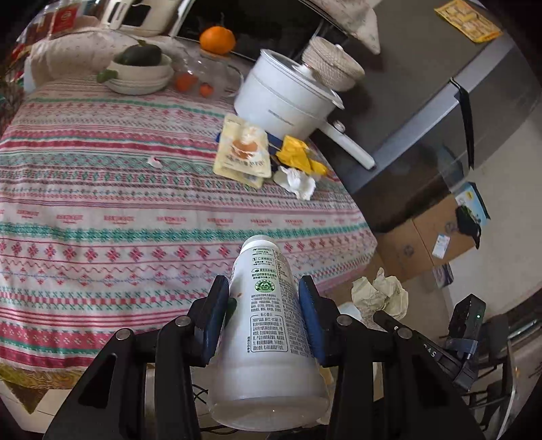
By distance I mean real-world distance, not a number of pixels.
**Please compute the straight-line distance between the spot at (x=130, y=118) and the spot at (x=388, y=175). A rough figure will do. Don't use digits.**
Seventy-six centimetres

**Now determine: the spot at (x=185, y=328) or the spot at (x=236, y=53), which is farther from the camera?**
The spot at (x=236, y=53)

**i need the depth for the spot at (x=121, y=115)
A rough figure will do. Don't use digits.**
Thirty-two centimetres

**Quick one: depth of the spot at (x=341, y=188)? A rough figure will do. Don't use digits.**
Fifty-nine centimetres

